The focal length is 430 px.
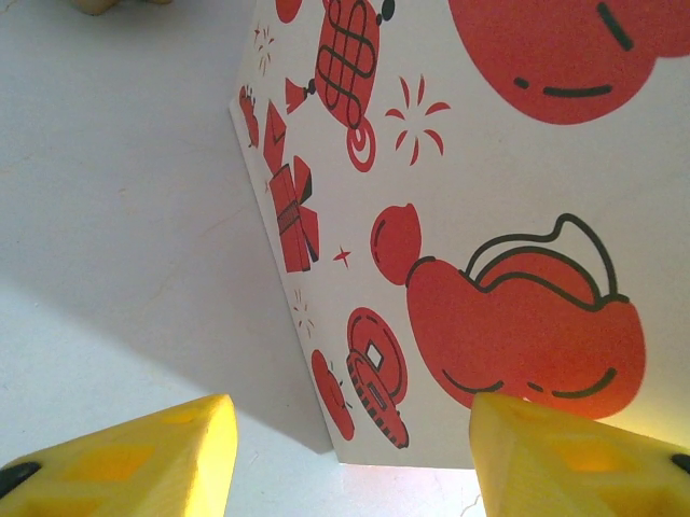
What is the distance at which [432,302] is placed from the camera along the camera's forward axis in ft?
0.361

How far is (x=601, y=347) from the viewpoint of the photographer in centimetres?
7.6

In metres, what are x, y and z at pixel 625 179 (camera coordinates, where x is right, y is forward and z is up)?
(0.044, 0.066, 0.012)

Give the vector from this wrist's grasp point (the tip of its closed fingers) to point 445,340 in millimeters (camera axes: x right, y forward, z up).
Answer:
(24, 15, 14)

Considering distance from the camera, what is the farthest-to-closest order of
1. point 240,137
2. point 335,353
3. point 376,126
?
point 240,137 → point 335,353 → point 376,126

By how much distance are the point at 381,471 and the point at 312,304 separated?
9.2 centimetres

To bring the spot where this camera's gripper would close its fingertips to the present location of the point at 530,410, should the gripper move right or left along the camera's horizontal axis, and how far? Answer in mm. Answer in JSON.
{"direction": "right", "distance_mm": 34}

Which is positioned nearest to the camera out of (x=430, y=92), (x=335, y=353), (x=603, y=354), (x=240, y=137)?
(x=603, y=354)

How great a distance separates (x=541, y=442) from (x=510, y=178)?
0.048 meters

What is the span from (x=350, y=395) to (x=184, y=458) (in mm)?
103

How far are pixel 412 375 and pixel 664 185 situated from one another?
0.268 feet

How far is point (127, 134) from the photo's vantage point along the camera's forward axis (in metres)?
0.221

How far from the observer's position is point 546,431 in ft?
0.235

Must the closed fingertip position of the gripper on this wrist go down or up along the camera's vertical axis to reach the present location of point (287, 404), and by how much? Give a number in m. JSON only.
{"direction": "down", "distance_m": 0.034}

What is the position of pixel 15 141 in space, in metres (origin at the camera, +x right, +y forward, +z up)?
(-0.156, 0.198, 0.055)

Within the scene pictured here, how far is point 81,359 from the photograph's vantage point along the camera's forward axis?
6.84 inches

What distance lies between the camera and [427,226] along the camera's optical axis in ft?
0.348

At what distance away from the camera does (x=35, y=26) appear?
8.86 inches

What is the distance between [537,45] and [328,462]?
0.185m

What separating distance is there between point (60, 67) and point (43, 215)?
0.089 m

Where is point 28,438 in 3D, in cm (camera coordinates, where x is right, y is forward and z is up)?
(-11.9, 15.7, -6.8)

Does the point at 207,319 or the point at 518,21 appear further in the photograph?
the point at 207,319

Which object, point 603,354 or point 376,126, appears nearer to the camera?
point 603,354

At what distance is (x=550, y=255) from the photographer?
80mm

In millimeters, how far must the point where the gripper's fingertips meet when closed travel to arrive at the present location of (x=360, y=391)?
64

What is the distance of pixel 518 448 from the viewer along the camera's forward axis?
69 millimetres

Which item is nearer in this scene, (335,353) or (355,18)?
(355,18)
